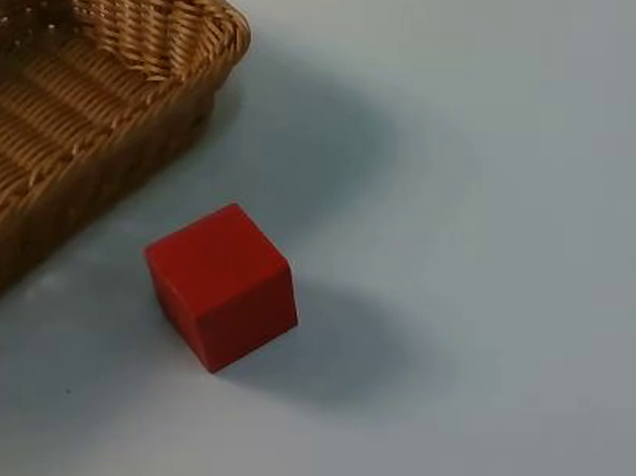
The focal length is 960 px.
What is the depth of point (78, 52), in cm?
59.6
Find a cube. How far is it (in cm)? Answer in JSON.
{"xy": [221, 278], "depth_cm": 42.5}
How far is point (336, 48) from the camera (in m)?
0.602
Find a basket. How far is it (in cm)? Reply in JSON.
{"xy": [38, 66], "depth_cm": 58.7}
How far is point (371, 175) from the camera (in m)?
0.531
